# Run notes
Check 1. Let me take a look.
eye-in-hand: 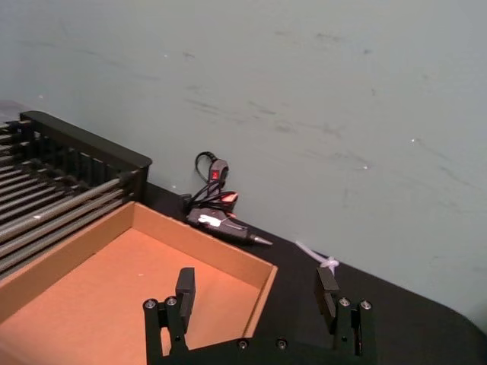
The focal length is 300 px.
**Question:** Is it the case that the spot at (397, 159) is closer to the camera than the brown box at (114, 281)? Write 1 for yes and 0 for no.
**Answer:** 0

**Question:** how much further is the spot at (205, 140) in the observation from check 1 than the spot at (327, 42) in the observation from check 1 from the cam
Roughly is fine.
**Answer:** around 10cm

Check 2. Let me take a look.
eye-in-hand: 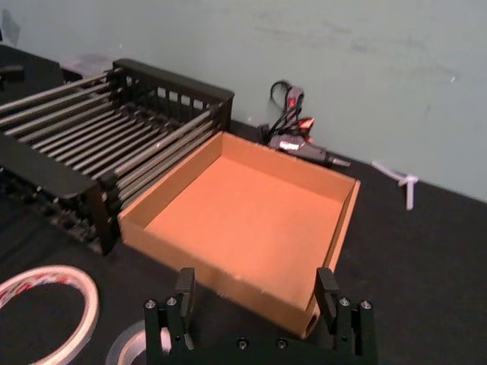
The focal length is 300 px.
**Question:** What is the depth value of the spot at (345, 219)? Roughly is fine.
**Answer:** around 32cm

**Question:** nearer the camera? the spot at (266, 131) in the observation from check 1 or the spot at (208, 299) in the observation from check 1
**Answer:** the spot at (208, 299) in the observation from check 1

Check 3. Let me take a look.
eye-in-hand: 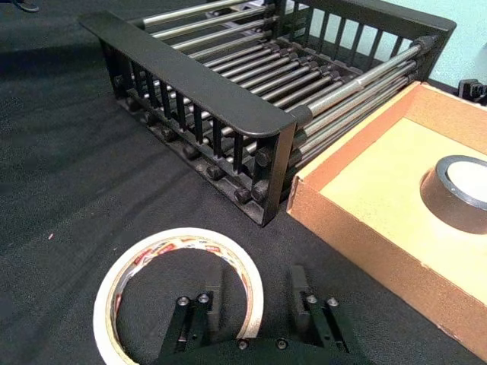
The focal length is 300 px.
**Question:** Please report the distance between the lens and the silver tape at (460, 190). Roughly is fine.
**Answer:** around 21cm

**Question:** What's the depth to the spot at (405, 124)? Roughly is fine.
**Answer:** around 31cm

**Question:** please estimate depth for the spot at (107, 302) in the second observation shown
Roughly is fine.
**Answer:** around 26cm

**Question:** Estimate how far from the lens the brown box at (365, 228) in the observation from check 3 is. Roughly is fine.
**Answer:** around 17cm

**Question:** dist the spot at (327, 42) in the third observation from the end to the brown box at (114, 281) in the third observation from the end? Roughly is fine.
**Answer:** around 36cm

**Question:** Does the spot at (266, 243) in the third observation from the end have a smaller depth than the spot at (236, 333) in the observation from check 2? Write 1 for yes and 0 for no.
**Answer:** 0

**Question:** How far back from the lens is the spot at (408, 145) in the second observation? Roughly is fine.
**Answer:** around 43cm

